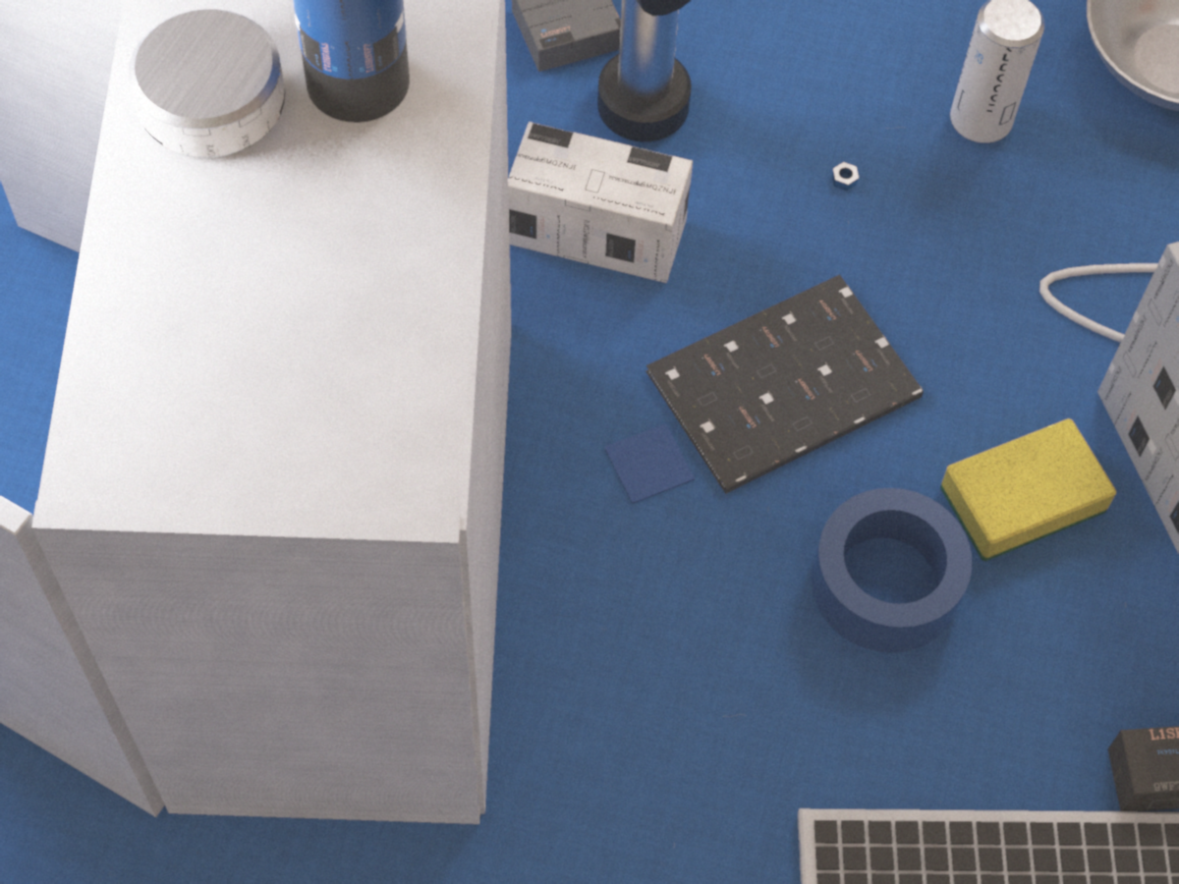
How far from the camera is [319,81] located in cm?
117.9

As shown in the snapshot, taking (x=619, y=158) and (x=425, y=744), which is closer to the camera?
(x=425, y=744)

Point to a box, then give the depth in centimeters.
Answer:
(597, 201), 163.5 centimeters

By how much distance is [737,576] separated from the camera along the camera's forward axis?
1.576 m

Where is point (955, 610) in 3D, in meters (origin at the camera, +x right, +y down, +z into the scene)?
(0.268, 0.124, 1.539)

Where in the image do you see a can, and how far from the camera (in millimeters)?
[206, 82], 1170 millimeters

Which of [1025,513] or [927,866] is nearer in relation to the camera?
[927,866]

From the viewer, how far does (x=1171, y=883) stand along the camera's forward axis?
1.457 metres

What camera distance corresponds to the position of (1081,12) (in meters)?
1.843

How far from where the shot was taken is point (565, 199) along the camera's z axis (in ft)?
5.367

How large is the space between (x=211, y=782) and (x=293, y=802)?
64 mm

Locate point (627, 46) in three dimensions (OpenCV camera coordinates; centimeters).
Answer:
(3.0, -31.8, 168.9)

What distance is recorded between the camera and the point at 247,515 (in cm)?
108.2

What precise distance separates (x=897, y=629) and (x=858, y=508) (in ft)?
0.320

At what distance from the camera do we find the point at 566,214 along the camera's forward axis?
5.423 ft

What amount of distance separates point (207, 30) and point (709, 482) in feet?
1.930

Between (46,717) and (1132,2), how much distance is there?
3.593 feet

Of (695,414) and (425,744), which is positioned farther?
(695,414)

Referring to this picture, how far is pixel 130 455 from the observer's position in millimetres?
1098
